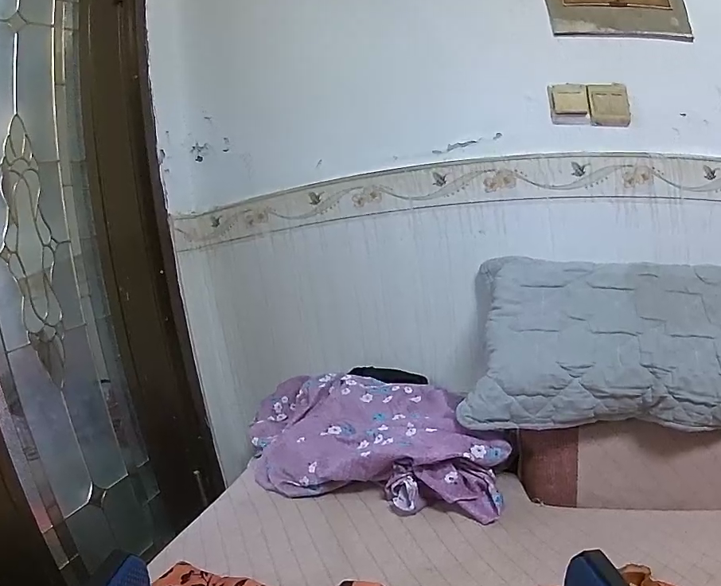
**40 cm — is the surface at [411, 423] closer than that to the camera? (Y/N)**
N.

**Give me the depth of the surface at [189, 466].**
Around 121.1 cm.

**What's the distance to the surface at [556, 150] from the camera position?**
Around 95.9 cm.

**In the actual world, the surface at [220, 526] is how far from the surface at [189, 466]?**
Around 52.5 cm.

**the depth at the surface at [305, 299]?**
Around 123.8 cm.

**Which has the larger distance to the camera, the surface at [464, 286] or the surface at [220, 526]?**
The surface at [464, 286].

